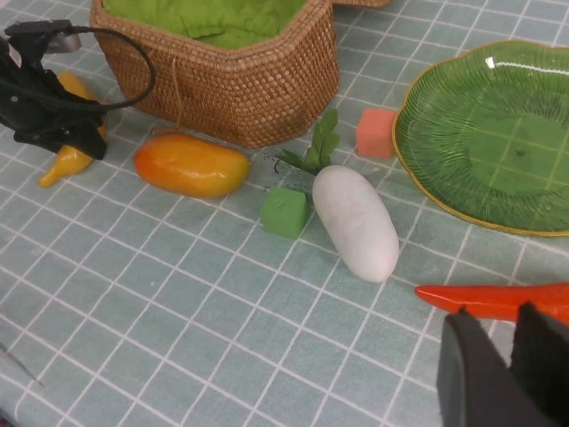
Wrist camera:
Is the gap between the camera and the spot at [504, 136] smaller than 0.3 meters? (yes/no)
No.
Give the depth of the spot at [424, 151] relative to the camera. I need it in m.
Around 0.561 meters.
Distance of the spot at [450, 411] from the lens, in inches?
Around 3.3 inches.
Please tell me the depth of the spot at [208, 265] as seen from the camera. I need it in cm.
Around 52.8 centimeters.
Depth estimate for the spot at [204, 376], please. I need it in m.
Around 0.461 meters.
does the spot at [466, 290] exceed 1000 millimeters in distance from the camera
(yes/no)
No.
